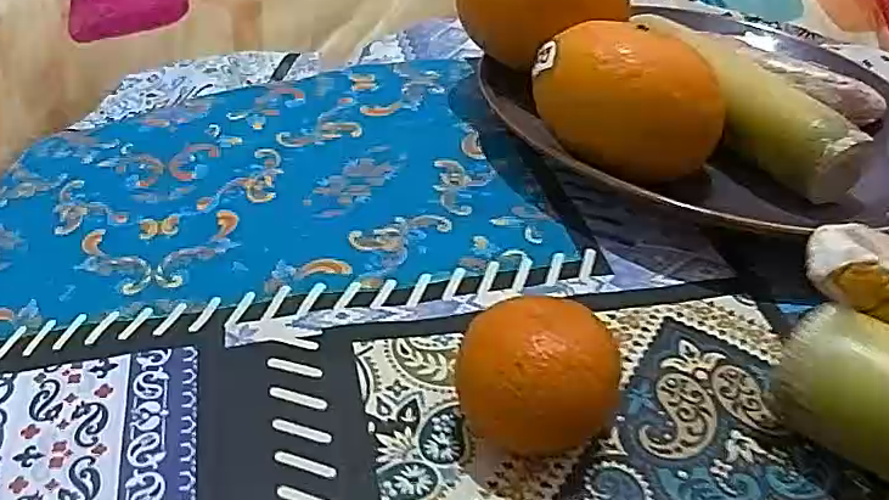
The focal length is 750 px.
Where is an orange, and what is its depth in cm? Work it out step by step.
Position in the image: (535, 371)
Opposite edges: (455, 376), (619, 376)
Apparent size = 619 - 455 = 164 px
Actual size ≈ 3.5 cm
Distance from the camera = focal length × actual size / apparent size = 750 × 3.5 / 164 = 16.0 cm
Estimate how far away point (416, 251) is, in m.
0.222
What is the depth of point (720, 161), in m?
0.250
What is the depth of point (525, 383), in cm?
15.1
